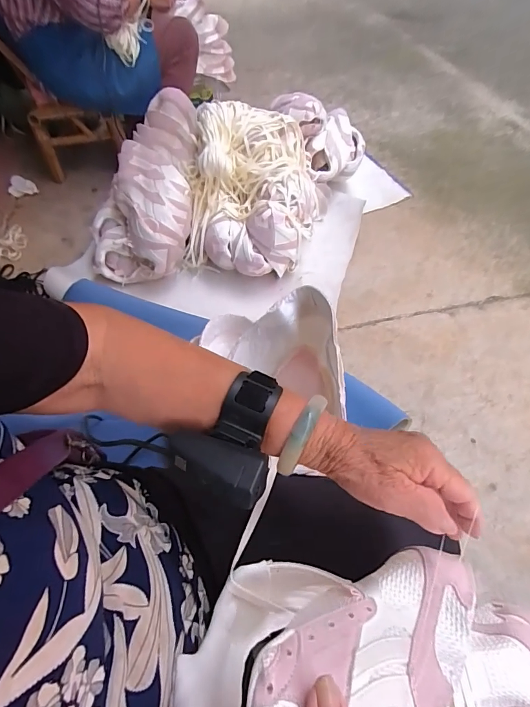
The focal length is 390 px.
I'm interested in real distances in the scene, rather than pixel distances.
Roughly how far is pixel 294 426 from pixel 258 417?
26 mm

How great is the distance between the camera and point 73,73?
1113 mm

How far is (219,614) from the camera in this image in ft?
0.991

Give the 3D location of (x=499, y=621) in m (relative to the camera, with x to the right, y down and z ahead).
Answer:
(0.210, 0.240, 0.349)

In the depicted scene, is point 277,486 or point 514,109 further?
point 514,109

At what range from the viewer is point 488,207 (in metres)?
1.306

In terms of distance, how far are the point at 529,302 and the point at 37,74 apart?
1.531 m

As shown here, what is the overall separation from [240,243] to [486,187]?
3.169 ft

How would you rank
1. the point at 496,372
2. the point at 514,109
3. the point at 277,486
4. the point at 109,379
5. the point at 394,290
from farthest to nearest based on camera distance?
the point at 514,109
the point at 394,290
the point at 496,372
the point at 277,486
the point at 109,379

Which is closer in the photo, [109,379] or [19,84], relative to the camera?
[109,379]

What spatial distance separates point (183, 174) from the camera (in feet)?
3.353

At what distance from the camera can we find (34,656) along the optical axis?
0.171 m

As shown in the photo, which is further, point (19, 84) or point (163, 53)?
point (19, 84)

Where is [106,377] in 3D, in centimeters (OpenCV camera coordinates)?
(-11.3, 1.7, 28.0)

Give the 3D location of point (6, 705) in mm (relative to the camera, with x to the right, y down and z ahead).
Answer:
(-106, 145, 160)

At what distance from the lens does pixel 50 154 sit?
1.291 metres

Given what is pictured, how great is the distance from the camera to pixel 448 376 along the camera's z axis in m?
0.913

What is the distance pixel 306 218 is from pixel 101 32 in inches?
28.24

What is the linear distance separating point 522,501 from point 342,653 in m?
0.704

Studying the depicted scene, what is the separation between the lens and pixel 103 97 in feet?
3.857

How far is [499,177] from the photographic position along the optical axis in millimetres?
1410

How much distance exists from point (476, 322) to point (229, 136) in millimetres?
800

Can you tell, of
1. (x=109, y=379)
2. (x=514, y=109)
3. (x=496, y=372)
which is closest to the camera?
(x=109, y=379)
